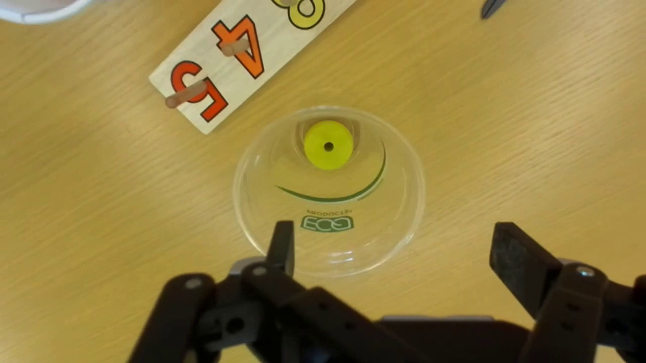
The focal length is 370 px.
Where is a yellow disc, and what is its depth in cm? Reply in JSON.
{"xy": [328, 142], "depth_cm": 28.0}
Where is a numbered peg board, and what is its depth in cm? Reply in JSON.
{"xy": [279, 26], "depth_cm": 23.5}
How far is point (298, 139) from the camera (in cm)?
28.0
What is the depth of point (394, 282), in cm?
34.1
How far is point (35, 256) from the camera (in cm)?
33.2
